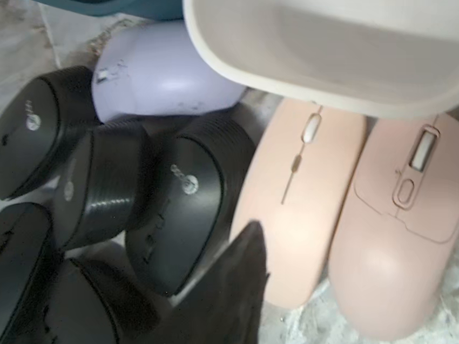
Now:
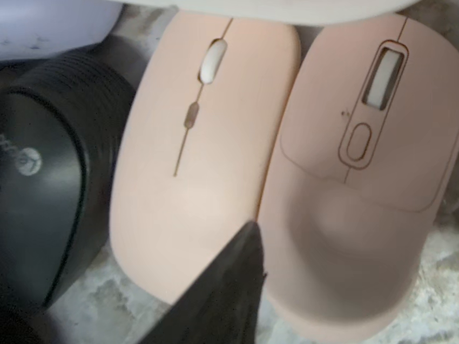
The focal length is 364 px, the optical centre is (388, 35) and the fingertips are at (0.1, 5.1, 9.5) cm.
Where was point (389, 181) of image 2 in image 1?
[424, 219]
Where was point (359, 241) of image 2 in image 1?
[400, 260]
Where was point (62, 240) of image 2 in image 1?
[201, 241]
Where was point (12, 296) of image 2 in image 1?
[155, 281]
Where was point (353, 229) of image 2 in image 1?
[397, 250]
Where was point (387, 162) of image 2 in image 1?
[424, 206]
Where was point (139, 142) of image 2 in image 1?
[258, 179]
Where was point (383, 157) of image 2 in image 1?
[421, 203]
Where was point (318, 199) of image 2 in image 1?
[376, 227]
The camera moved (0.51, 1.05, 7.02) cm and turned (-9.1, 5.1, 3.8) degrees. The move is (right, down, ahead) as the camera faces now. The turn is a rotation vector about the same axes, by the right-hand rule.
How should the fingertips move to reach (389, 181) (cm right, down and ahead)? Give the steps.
Same point in image 1: (424, 219)
Lens distortion: small, but non-square pixels can throw off triangulation
Depth by eye ≈ 10.5 cm
Right of the camera ≈ 0.0 cm
Down from the camera ≈ 3.9 cm
From the fingertips = (right, down, depth) - fingertips = (0.0, 3.9, 10.5) - (0.1, 5.1, 9.5) = (-0.1, -1.2, 1.0) cm
If I closed now, would that point be between the fingertips? maybe
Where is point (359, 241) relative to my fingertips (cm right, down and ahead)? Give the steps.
Same point in image 1: (400, 260)
Lens distortion: small, but non-square pixels can throw off triangulation
Depth by eye ≈ 10.5 cm
Right of the camera ≈ -0.8 cm
Down from the camera ≈ 5.6 cm
From the fingertips = (right, down, depth) - fingertips = (-0.8, 5.6, 10.5) - (0.1, 5.1, 9.5) = (-0.9, 0.5, 1.0) cm
If I closed now, would that point be between the fingertips? maybe
